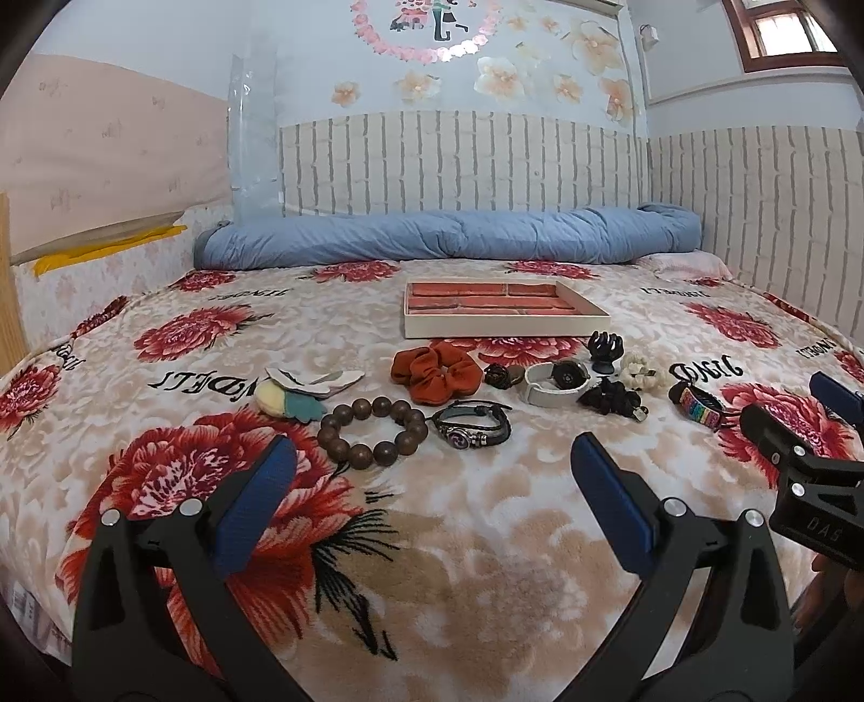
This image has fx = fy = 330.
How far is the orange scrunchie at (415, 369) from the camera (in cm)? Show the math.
True span ≈ 9.0 cm
Opposite edges: (397, 383), (477, 364)
Span in the image = √((477 - 397)² + (383 - 364)²) = 82 px
Distance from the camera = focal length × true span / span in the image = 330 × 9.0 / 82 = 36.2 cm
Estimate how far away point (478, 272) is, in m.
0.877
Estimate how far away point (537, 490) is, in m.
0.210
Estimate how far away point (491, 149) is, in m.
1.297
